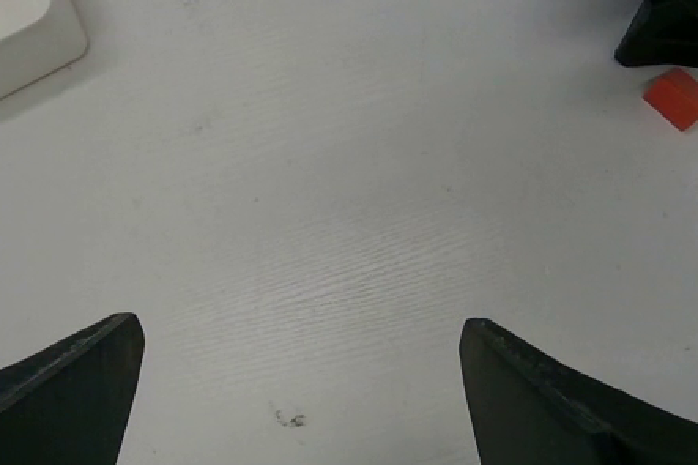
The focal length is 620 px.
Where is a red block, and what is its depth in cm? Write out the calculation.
Pixel: (673, 92)
Endpoints: (663, 116), (694, 80)
Span in pixels = √((694 - 663)² + (116 - 80)²) = 48 px
True span ≈ 2.4 cm
Distance = focal length · true span / span in pixels = 620 · 2.4 / 48 = 31.0 cm
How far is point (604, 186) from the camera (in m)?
0.338
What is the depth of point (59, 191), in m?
0.385
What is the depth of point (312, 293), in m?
0.352
